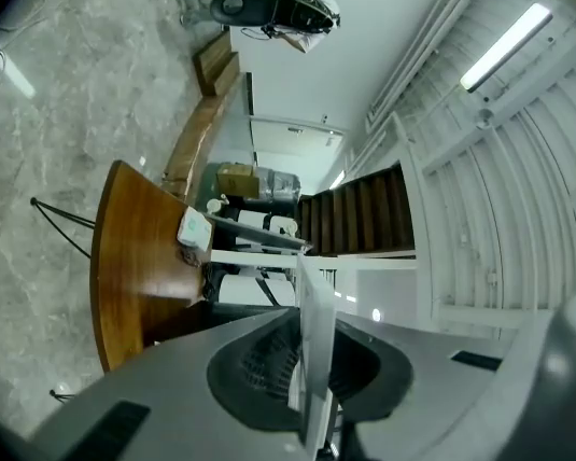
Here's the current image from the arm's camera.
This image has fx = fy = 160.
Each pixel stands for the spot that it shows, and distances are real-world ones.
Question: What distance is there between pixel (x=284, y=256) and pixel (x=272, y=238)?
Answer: Estimated: 0.20 m.

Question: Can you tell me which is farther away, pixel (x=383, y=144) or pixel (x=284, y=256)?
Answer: Looks like pixel (x=383, y=144).

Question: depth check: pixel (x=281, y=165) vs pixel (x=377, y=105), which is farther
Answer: Pixel (x=281, y=165), by depth.

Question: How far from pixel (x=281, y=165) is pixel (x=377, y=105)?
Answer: About 2.73 m, straight-line.

